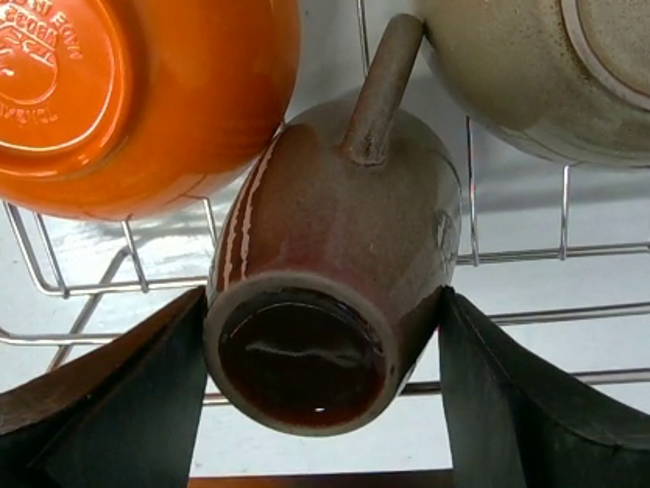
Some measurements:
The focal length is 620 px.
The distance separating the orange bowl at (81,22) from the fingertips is 83 mm.
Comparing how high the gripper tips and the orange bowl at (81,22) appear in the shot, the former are lower.
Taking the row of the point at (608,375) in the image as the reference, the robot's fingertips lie above it.
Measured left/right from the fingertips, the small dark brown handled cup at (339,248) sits 4 mm right.
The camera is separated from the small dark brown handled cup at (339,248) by 126 mm.
